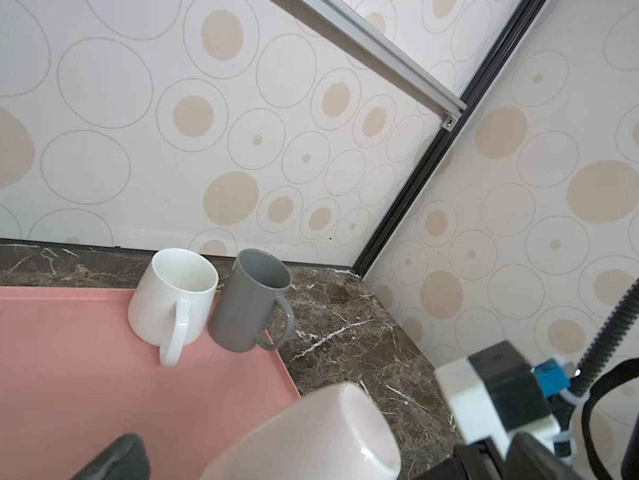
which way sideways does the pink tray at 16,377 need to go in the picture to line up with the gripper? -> Right
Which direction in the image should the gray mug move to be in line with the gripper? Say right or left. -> Right
